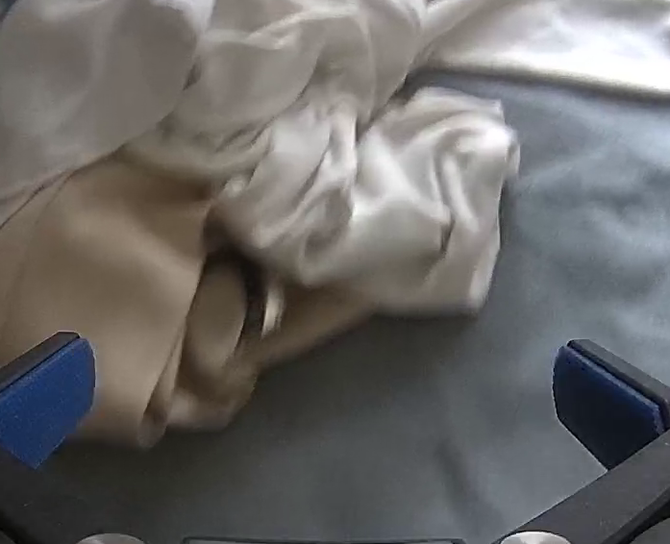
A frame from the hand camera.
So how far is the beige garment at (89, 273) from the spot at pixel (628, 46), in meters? 0.474
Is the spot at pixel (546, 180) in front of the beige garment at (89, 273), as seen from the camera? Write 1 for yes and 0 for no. 0
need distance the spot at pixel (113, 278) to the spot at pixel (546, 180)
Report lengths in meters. 0.298
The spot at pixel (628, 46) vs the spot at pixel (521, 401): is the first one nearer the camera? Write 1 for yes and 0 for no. 0
